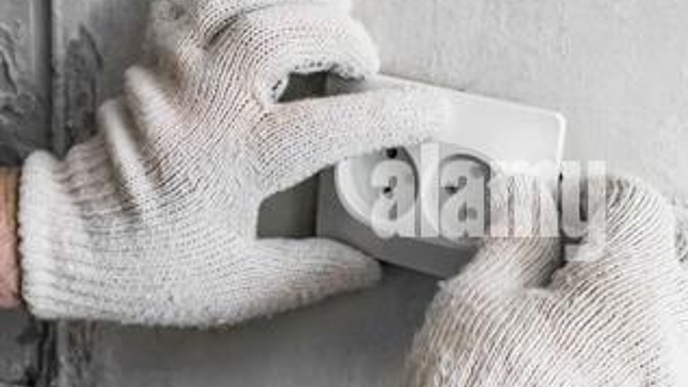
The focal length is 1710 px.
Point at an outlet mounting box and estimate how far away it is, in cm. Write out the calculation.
Position in the image: (432, 179)
Endpoints: (322, 235), (558, 114)
Span in pixels = √((558 - 322)² + (235 - 114)²) = 265 px
True span ≈ 11.7 cm
Distance = focal length · true span / span in pixels = 1710 · 11.7 / 265 = 75.5 cm
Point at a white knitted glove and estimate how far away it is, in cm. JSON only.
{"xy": [211, 157], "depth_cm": 73.0}
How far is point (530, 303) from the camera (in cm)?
67.3
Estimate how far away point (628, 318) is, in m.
0.67
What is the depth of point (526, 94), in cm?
74.5
